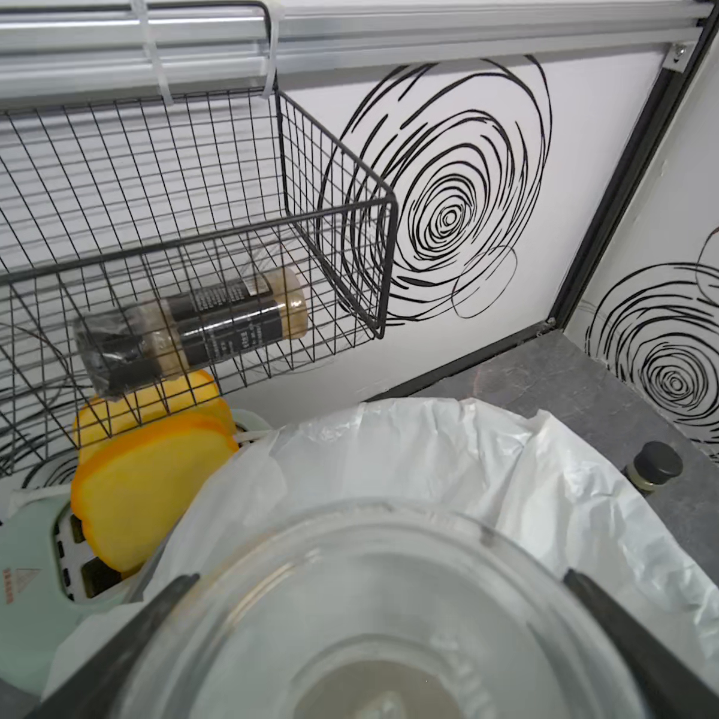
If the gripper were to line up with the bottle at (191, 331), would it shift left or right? Left, judging by the image.
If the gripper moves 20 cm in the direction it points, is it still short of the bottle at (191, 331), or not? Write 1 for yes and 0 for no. 0
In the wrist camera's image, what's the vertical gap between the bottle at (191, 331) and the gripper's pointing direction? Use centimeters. Nudge it 1.3 cm up.
